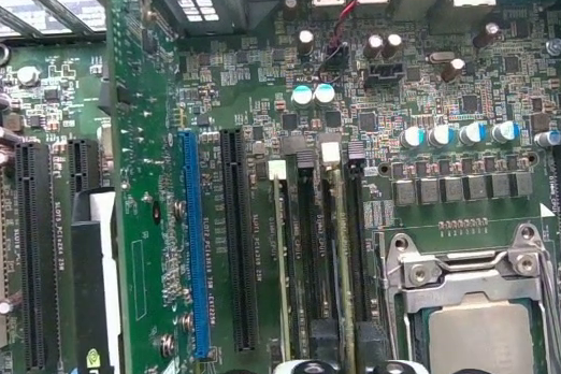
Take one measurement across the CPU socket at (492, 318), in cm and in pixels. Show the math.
Real span ≈ 7.5 cm
Endpoints: (387, 326), (559, 313)
Span in pixels = √((559 - 387)² + (326 - 313)²) = 172 px
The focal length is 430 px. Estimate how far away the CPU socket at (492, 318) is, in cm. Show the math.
Distance from the camera = focal length · real span / span in pixels = 430 · 7.5 / 172 = 18.8 cm
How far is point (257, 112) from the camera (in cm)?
18.2
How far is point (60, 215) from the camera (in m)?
0.175
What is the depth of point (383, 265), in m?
0.177
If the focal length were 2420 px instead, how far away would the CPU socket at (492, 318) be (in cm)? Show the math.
Distance from the camera = focal length · real span / span in pixels = 2420 · 7.5 / 172 = 105.5 cm
